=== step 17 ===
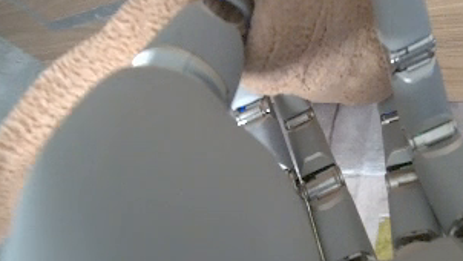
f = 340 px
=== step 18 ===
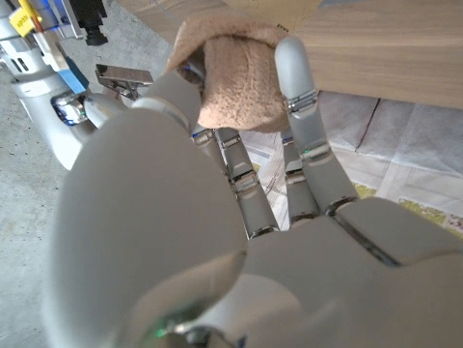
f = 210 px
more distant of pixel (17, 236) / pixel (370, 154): Pixel (17, 236).
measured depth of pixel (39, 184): 74.7 centimetres.
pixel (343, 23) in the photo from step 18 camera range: 34.3 centimetres.
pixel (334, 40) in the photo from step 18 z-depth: 38.8 centimetres.
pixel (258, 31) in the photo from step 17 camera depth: 11.0 centimetres.
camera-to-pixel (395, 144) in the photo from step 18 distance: 44.0 centimetres.
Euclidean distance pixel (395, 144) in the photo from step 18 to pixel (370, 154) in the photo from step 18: 4.6 centimetres.
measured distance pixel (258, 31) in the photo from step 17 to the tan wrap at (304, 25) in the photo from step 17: 1.5 centimetres.
